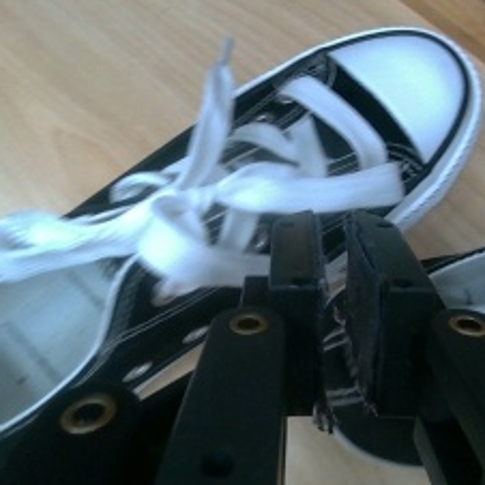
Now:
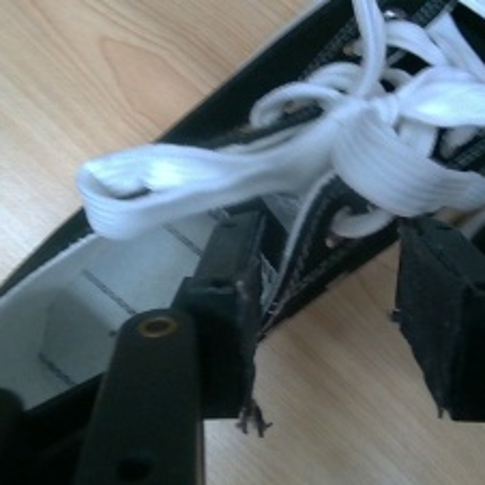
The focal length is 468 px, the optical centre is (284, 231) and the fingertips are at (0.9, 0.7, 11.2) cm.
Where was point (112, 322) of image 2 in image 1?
[21, 371]
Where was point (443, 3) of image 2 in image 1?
[306, 109]
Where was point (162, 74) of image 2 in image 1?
[100, 161]
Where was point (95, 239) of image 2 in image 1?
out of view
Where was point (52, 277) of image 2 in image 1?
out of view
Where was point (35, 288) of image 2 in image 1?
out of view
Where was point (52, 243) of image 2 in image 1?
out of view
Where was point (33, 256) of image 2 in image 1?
out of view
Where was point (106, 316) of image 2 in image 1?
[17, 365]
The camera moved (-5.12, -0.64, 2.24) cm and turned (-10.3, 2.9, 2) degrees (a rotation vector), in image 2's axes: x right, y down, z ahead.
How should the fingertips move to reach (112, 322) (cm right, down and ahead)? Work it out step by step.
Same point in image 1: (21, 371)
Lens distortion: small
With the camera's turn undone = (21, 371) rotated by (10.3, -2.9, -2) degrees = (3, 295)
Shift in x = 3 - 112 = -109 px
Pixels from centre = 3 - 284 = -281 px
Depth = (focal length × move right - pixels from centre × move ahead) / shift = (468 × (-5.12) - (-281) × 2.24) / (-109) = (-2396.16 - (-629.44)) / (-109) = -1766.72 / (-109) = 16.2 cm
Right of the camera = (x - centre x) × depth / focal length = (112 - 284) × 16.2 / 468 = -6.0 cm
Down from the camera = (y - centre y) × depth / focal length = (322 - 231) × 16.2 / 468 = 3.1 cm
From the fingertips = (right, down, depth) - fingertips = (-6.0, 3.1, 16.2) - (0.9, 0.7, 11.2) = (-6.9, 2.4, 5.0) cm
Between the fingers? no
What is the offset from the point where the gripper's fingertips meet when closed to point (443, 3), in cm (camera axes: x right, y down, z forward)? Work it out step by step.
Same point in image 1: (306, 109)
Lens distortion: small
With the camera's turn undone = (306, 109) rotated by (10.3, -2.9, -2) degrees = (277, 13)
Shift in x = 277 - 443 = -166 px
Pixels from centre = 277 - 284 = -7 px
Depth = (focal length × move right - pixels from centre × move ahead) / shift = (468 × (-5.12) - (-7) × 2.24) / (-166) = (-2396.16 - (-15.68)) / (-166) = -2380.48 / (-166) = 14.3 cm
Right of the camera = (x - centre x) × depth / focal length = (443 - 284) × 14.3 / 468 = 4.9 cm
Down from the camera = (y - centre y) × depth / focal length = (3 - 231) × 14.3 / 468 = -7.0 cm
From the fingertips = (right, down, depth) - fingertips = (4.9, -7.0, 14.3) - (0.9, 0.7, 11.2) = (4.0, -7.7, 3.1) cm
Between the fingers? no
